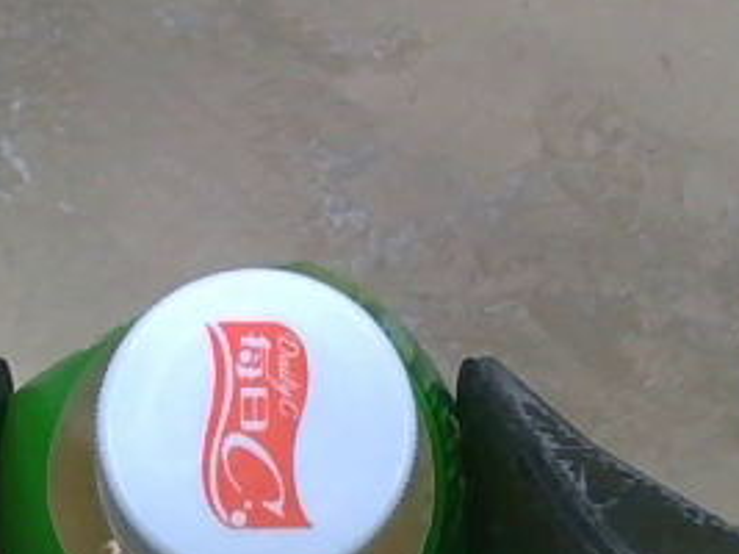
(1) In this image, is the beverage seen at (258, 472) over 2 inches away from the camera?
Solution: yes
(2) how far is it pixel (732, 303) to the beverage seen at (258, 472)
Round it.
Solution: roughly 10 inches
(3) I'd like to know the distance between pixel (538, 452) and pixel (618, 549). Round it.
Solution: roughly 1 inch
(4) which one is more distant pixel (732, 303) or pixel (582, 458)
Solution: pixel (732, 303)
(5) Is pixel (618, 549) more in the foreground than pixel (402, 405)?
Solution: yes
